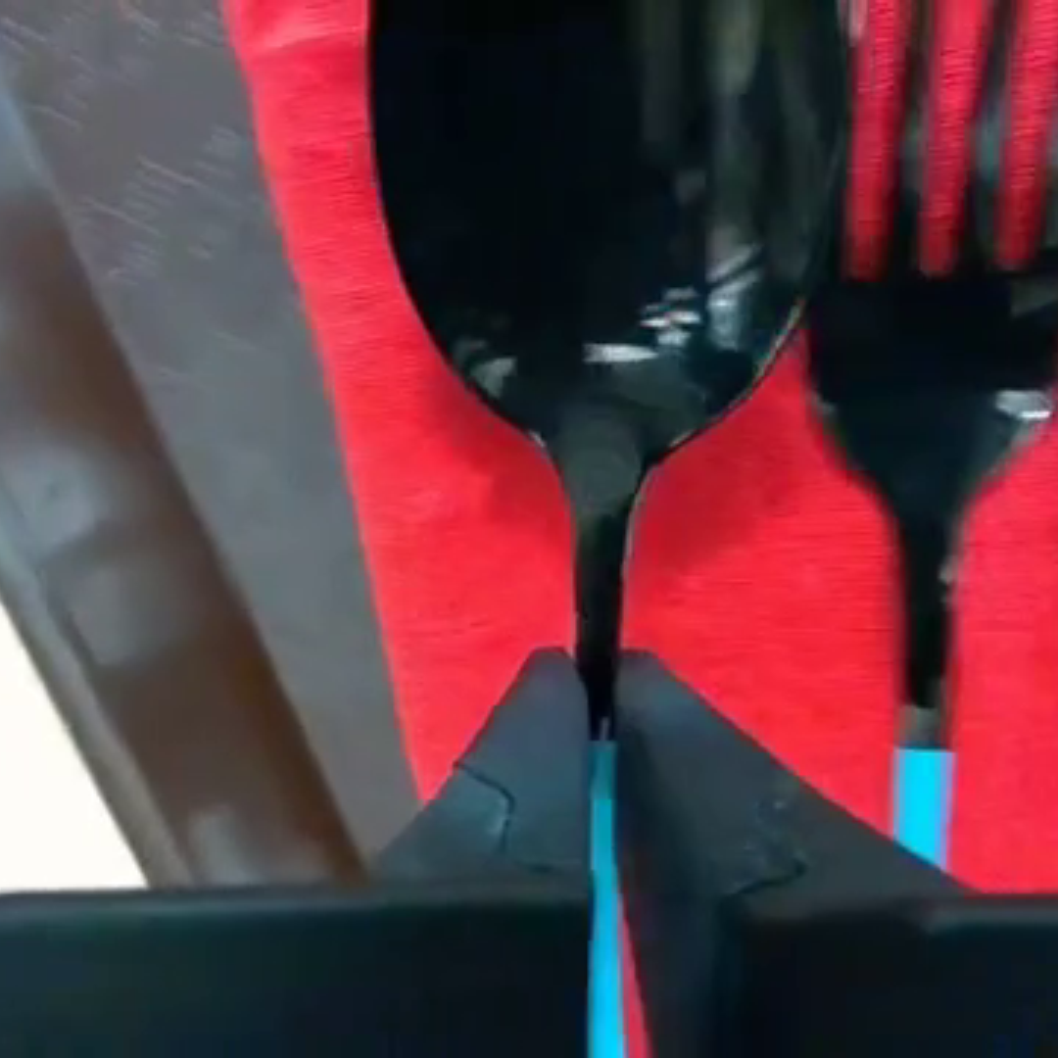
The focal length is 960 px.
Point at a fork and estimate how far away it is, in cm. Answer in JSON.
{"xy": [933, 342], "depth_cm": 9.7}
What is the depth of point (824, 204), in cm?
8.2
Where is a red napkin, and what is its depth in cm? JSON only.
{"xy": [762, 598], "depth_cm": 11.0}
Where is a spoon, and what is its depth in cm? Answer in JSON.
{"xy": [612, 130], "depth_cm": 8.3}
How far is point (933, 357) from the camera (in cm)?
9.7
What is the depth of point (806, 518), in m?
0.106
